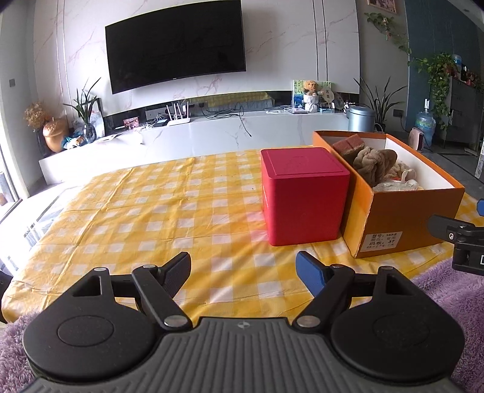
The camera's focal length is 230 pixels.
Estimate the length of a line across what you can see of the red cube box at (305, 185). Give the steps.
Actual size ≈ 15.7 cm
Opposite edges: (304, 147), (308, 243)
Size in the image = √((308 - 304)² + (243 - 147)²) = 96 px
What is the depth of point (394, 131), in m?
2.145
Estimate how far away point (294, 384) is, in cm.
3.9
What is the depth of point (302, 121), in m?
1.787
